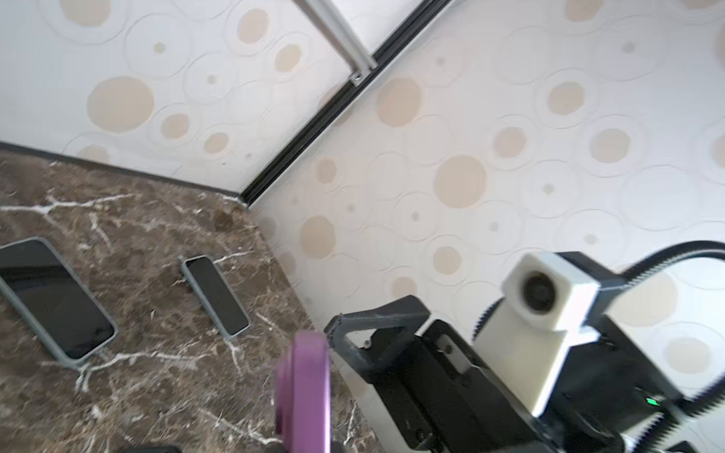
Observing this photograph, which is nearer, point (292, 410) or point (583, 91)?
point (292, 410)

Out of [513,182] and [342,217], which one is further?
[342,217]

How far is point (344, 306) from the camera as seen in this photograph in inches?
35.00

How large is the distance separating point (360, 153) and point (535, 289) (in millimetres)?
719

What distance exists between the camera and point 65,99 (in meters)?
0.48

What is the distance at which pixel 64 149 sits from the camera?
532mm

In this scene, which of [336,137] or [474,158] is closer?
[474,158]

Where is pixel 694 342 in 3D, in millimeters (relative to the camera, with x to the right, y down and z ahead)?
(538, 184, 683)

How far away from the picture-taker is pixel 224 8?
54.9 cm

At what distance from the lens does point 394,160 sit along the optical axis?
0.87 meters

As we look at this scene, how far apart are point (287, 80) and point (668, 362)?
841 mm

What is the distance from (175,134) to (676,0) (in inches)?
34.76

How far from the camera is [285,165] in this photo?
37.31 inches

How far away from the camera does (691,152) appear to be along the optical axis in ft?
2.27

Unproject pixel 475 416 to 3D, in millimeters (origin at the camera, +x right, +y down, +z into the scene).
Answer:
(64, 104, 217)

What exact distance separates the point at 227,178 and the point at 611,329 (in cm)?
81.8

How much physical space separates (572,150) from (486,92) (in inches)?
7.53

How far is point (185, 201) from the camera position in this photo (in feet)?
2.29

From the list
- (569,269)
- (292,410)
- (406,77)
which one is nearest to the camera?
(292,410)

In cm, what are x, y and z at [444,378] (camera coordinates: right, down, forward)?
(5.1, 9.3, 24.0)

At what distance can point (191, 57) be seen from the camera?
57.2 centimetres

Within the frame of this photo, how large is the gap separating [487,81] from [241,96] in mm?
497

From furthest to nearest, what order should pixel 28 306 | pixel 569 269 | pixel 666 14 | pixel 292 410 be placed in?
pixel 666 14
pixel 28 306
pixel 569 269
pixel 292 410
